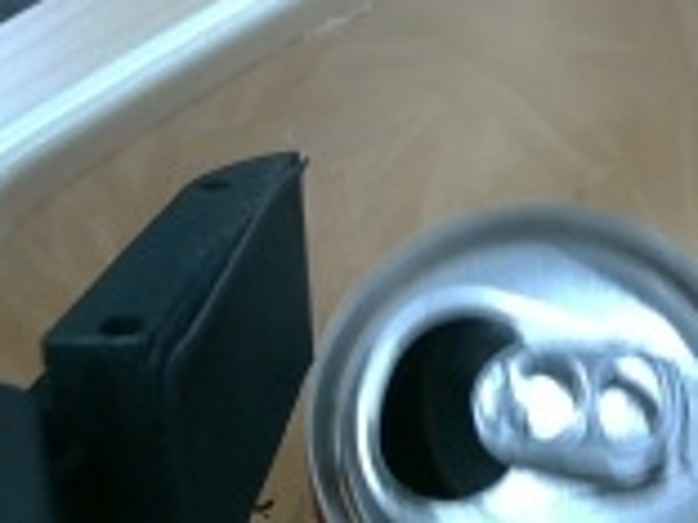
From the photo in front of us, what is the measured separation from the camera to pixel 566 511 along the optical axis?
10.9cm

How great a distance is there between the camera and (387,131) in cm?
19.1

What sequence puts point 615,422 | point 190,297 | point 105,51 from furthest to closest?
point 105,51
point 615,422
point 190,297

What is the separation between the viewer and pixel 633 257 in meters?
0.121

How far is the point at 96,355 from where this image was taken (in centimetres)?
7.2

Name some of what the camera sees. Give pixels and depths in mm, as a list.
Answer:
- can (539, 431): 113 mm

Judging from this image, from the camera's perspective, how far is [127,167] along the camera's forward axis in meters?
0.158

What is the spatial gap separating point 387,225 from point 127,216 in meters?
0.062

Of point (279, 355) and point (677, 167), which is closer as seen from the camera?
point (279, 355)

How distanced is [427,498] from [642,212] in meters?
0.144

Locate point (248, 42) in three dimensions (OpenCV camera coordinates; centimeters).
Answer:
(-1.5, -3.5, 15.7)

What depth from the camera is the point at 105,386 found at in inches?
2.87

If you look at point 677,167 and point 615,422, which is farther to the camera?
point 677,167

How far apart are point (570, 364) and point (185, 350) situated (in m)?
0.056

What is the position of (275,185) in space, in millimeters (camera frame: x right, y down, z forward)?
(-7, -7, 95)

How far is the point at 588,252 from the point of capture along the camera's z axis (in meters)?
0.122

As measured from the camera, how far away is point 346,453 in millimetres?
118

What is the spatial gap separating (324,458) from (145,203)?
2.51 inches
